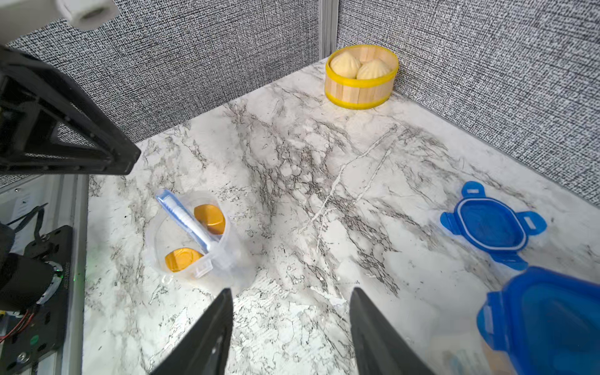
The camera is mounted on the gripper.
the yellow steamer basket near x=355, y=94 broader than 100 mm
Yes
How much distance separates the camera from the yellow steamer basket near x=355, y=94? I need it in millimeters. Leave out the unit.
474
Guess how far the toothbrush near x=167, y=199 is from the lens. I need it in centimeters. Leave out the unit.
20.0
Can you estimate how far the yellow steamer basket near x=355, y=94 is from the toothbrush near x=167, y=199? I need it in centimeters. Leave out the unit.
42.7
